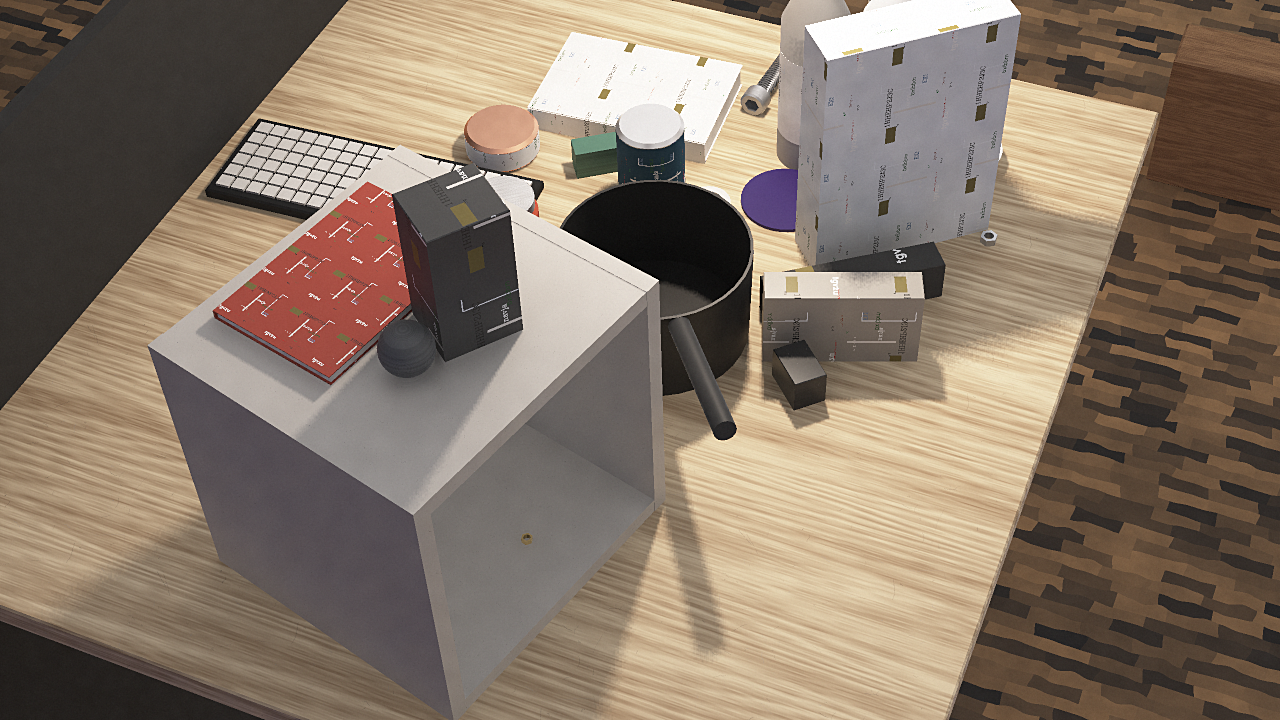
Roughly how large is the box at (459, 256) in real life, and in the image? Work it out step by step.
Real size ≈ 14.7 cm
Edge pixels: (445, 174), (476, 348)
Apparent size = √((476 - 445)² + (348 - 174)²) = 177 px
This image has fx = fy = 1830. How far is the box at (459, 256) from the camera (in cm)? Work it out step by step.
Depth = focal length × real size / apparent size = 1830 × 14.7 / 177 = 152.0 cm
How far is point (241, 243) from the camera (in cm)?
201.1
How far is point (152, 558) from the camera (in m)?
1.725
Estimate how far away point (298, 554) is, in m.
1.579
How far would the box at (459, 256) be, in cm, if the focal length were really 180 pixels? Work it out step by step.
Depth = focal length × real size / apparent size = 180 × 14.7 / 177 = 14.9 cm
